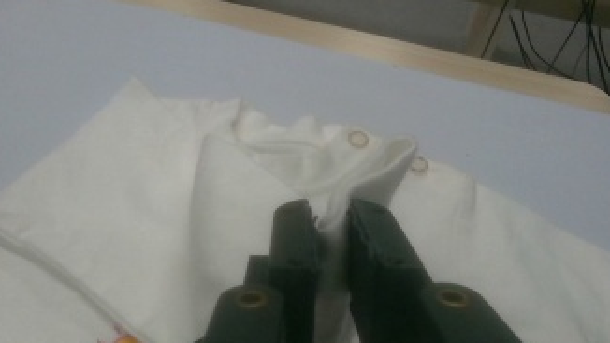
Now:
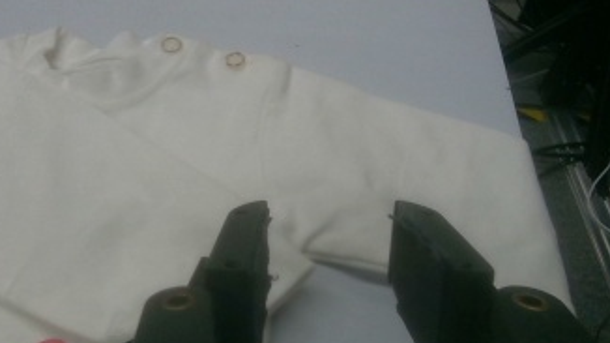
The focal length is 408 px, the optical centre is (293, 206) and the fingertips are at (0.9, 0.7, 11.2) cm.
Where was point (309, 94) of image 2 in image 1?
[497, 216]
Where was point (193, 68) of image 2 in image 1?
[378, 166]
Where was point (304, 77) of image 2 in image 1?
[489, 196]
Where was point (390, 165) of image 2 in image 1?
[594, 314]
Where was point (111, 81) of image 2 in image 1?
[302, 167]
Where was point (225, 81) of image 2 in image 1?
[409, 186]
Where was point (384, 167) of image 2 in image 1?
[588, 315]
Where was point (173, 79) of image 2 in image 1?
[359, 175]
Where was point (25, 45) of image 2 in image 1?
[210, 112]
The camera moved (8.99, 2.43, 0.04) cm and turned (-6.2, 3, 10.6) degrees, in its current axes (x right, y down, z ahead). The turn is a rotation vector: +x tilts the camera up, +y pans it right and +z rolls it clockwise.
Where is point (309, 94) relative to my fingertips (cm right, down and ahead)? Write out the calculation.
In image 1: (497, 216)
Lens distortion: small
Without the rotation = (497, 216) rotated by (6.2, -3, -10.6) degrees = (467, 137)
Disparity in x = 467 − 309 = 158 px
Pixels from centre = 467 − 293 = 174 px
Depth = (focal length × move right − pixels from centre × move ahead) ÷ disparity = (408 × 8.99 − 174 × 0.04) ÷ 158 = (3667.92 − 6.96) ÷ 158 = 3660.96 ÷ 158 = 23.2 cm
Right of the camera = (x − centre x) × depth ÷ focal length = (309 − 293) × 23.2 ÷ 408 = 0.9 cm
Down from the camera = (y − centre y) × depth ÷ focal length = (94 − 206) × 23.2 ÷ 408 = -6.4 cm
From the fingertips = (right, down, depth) − fingertips = (0.9, -6.4, 23.2) − (0.9, 0.7, 11.2) = (0.0, -7.1, 12.0) cm
Between the fingers? no
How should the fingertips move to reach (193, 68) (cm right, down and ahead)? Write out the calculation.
In image 1: (378, 166)
Lens distortion: small
Without the rotation = (378, 166) rotated by (6.2, -3, -10.6) degrees = (344, 108)
Disparity in x = 344 − 193 = 151 px
Pixels from centre = 344 − 293 = 51 px
Depth = (focal length × move right − pixels from centre × move ahead) ÷ disparity = (408 × 8.99 − 51 × 0.04) ÷ 151 = (3667.92 − 2.04) ÷ 151 = 3665.88 ÷ 151 = 24.3 cm
Right of the camera = (x − centre x) × depth ÷ focal length = (193 − 293) × 24.3 ÷ 408 = -6.0 cm
Down from the camera = (y − centre y) × depth ÷ focal length = (68 − 206) × 24.3 ÷ 408 = -8.2 cm
From the fingertips = (right, down, depth) − fingertips = (-6.0, -8.2, 24.3) − (0.9, 0.7, 11.2) = (-6.9, -8.9, 13.1) cm
Between the fingers? no
